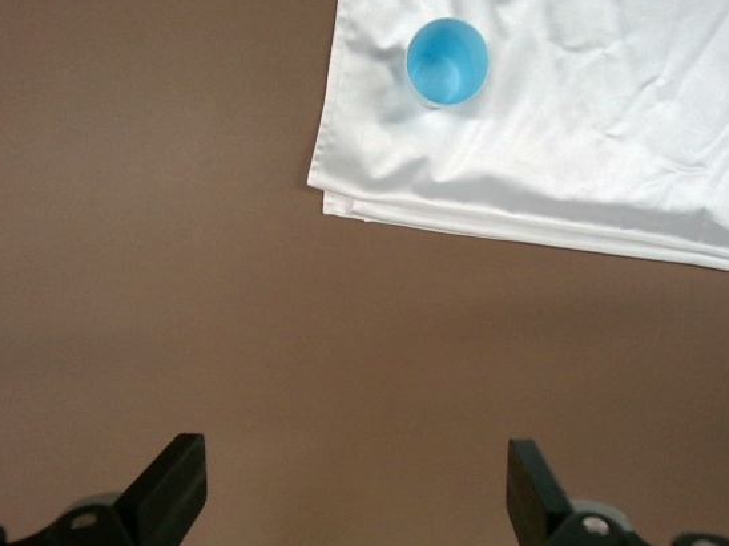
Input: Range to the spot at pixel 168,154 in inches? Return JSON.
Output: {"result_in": 21.7}
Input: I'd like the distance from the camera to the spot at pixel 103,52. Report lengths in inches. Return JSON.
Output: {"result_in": 21.0}
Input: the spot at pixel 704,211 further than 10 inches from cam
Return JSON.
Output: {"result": true}
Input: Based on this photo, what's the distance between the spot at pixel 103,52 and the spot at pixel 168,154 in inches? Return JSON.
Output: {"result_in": 4.7}
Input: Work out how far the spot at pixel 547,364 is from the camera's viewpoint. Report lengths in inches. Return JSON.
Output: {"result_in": 23.0}
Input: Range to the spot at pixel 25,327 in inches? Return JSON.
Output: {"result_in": 22.8}
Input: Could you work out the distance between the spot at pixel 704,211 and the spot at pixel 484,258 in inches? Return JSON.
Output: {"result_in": 9.9}
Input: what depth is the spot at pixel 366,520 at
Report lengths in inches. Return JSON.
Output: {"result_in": 24.2}
